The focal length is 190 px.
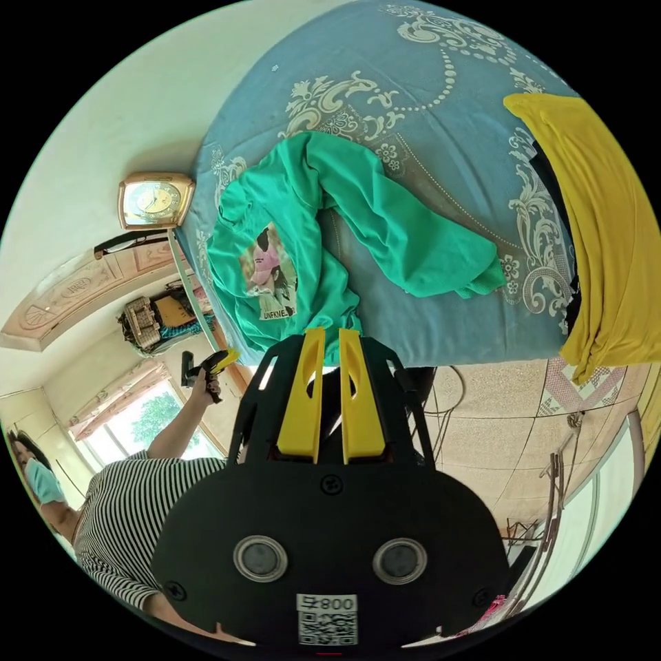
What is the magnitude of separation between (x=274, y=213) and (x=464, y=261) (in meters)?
0.46

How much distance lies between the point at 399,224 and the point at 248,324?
0.58m

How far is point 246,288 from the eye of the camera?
63.7cm

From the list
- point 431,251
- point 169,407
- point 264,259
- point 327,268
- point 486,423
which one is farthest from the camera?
point 169,407

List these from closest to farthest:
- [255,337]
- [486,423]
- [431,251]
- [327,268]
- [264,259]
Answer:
[431,251] → [327,268] → [264,259] → [255,337] → [486,423]

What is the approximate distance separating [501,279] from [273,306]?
1.925 feet

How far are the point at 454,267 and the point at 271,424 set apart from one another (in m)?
0.31

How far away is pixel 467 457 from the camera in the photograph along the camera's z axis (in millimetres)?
1051

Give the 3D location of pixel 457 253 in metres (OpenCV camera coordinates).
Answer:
(0.190, -0.123, 0.241)

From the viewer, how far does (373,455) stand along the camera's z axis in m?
0.06

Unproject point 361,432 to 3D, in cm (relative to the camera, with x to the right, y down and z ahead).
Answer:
(1.1, 3.6, 6.5)

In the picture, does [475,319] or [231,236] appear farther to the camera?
[231,236]

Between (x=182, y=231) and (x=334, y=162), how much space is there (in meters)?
1.10

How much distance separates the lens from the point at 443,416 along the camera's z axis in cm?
108.7

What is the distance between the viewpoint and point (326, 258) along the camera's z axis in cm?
40.5

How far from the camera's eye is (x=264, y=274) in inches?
22.17

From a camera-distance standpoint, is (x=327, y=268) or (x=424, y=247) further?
(x=327, y=268)

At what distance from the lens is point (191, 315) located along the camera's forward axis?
219.5cm

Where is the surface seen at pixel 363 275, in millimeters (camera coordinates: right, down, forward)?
(64, -122, 386)

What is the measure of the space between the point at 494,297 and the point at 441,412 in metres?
1.11

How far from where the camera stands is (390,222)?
0.26 metres

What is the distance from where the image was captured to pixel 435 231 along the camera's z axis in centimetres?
25.0
